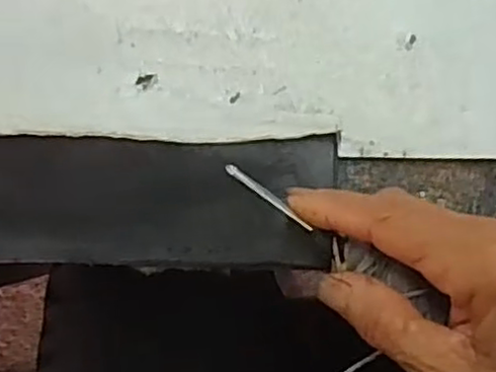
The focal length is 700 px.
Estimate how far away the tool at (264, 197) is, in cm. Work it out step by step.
Edge pixels: (225, 166), (313, 230)
Physical size across the line of sight: about 4.1 cm
Apparent size = sqrt((313 - 225)^2 + (230 - 166)^2) = 109 px
Depth = focal length * physical size / apparent size = 700 * 4.1 / 109 = 26.3 cm
